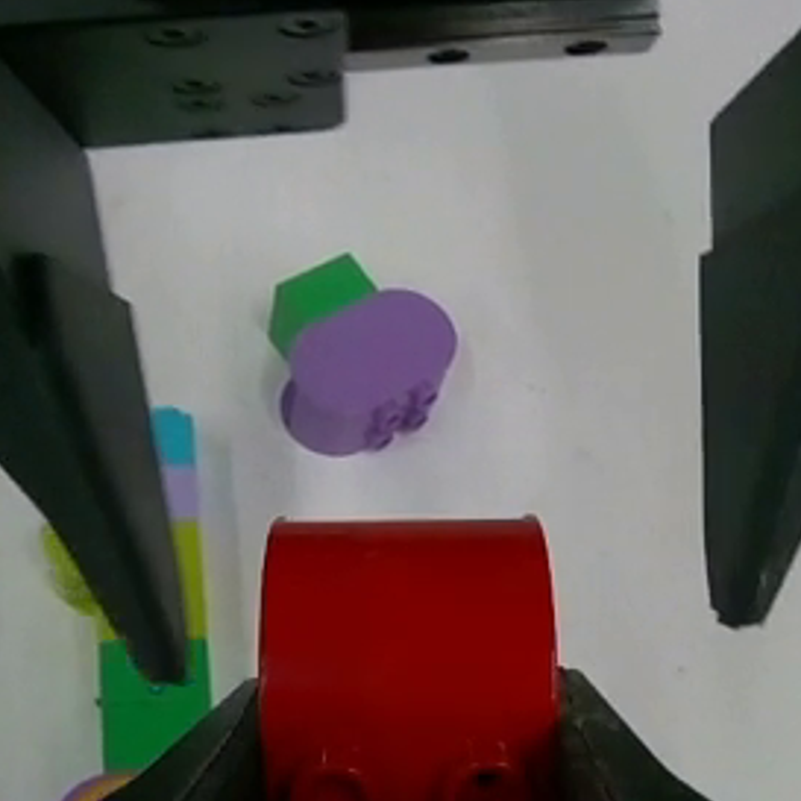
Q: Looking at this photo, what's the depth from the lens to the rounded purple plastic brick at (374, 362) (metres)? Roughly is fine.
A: Approx. 0.40m.
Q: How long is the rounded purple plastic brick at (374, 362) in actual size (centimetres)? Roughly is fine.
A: Approx. 7cm.
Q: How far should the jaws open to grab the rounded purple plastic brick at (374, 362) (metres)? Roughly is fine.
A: Approx. 0.05m.
